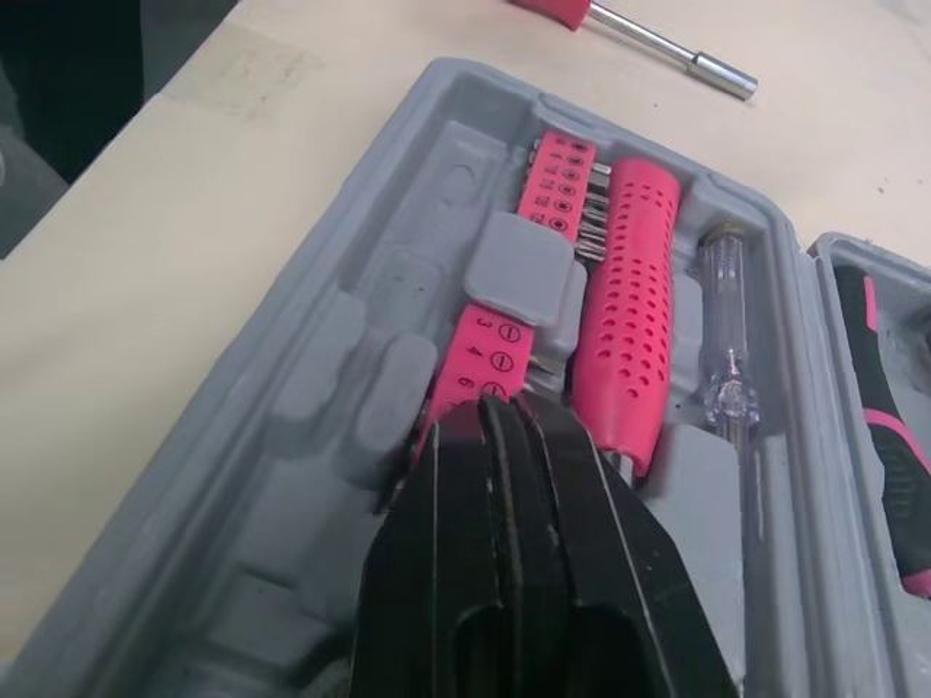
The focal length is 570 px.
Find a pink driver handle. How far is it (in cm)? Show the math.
Position in the image: (626, 338)
Edge pixels: (584, 315), (671, 320)
Span in the image = sqrt((671 - 584)**2 + (320 - 315)**2) = 87 px
True span ~ 2.1 cm
Distance from the camera = focal length * true span / span in the image = 570 * 2.1 / 87 = 13.8 cm
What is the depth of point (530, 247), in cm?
13.0
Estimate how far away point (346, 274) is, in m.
0.119
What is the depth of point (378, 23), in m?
0.207
